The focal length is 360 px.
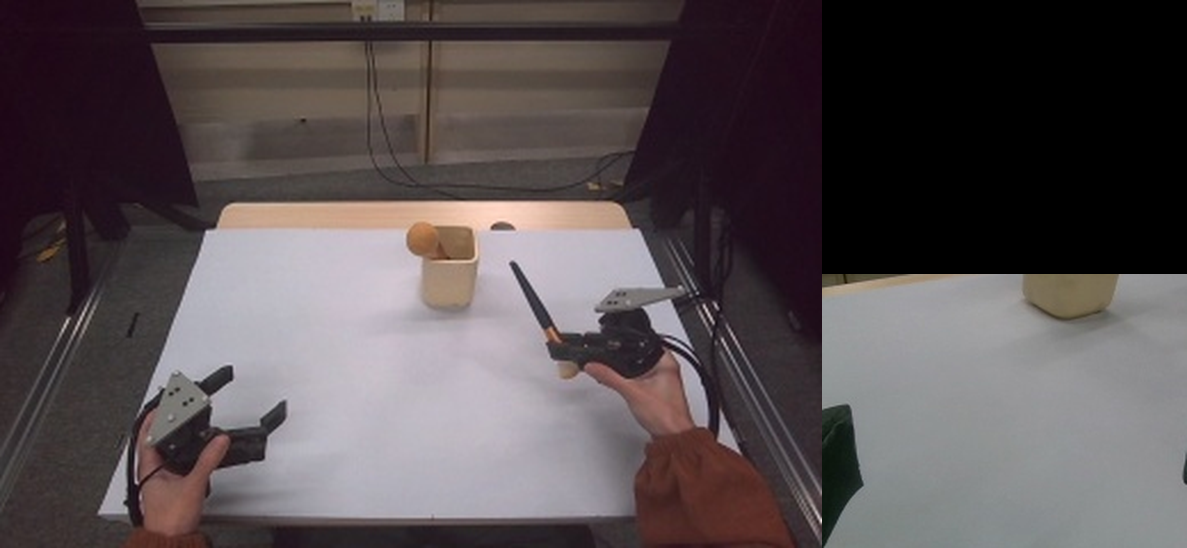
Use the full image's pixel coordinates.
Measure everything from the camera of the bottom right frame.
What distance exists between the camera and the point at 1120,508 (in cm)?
19.4

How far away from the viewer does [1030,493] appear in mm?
197

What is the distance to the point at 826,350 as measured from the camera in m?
0.299

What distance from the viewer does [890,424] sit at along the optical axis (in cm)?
23.2

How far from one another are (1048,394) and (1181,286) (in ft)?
1.118

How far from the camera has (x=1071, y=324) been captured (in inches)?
14.67

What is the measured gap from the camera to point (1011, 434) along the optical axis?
0.234 m

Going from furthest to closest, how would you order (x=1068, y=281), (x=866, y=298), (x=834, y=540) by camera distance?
1. (x=866, y=298)
2. (x=1068, y=281)
3. (x=834, y=540)

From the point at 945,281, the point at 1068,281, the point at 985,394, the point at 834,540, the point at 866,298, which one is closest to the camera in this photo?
the point at 834,540

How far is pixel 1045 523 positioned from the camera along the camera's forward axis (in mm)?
183

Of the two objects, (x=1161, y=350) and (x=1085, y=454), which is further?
(x=1161, y=350)

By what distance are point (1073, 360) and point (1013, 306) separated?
0.406 feet

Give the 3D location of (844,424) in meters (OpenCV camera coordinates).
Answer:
(-0.038, 0.003, 0.083)

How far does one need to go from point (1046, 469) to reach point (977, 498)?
46mm

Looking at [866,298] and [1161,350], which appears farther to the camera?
[866,298]

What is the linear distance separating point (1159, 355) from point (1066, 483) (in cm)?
18.8

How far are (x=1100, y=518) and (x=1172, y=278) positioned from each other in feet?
1.485

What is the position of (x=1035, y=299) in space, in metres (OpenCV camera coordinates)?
(0.033, -0.120, 0.387)

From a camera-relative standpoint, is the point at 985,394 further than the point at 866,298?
No

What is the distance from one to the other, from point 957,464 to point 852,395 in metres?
0.101

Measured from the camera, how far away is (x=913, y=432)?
227 millimetres

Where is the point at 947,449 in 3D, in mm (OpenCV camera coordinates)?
(-35, 23, 218)

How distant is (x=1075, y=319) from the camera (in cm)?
38.3
